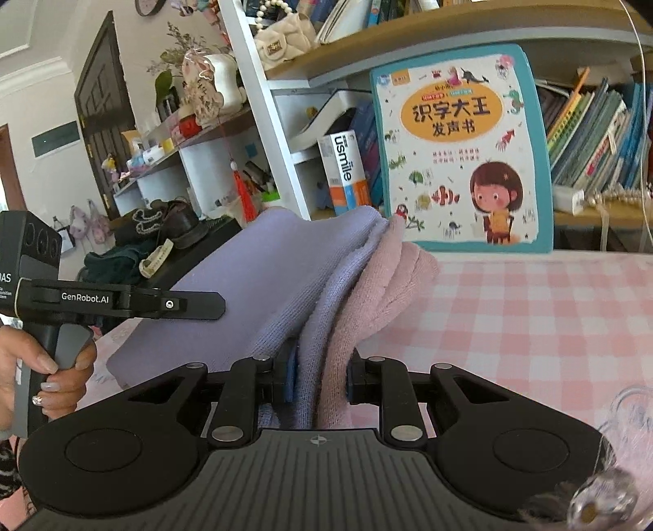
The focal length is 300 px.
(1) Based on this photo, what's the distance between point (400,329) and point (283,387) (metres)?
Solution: around 0.209 metres
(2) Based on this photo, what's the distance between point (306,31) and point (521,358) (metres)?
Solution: around 0.530 metres
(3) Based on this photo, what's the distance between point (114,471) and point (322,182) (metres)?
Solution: around 0.592 metres
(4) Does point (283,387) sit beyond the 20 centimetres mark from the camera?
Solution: no
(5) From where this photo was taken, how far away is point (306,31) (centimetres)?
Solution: around 38.7 centimetres
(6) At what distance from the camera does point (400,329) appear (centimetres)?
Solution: around 27.6 centimetres
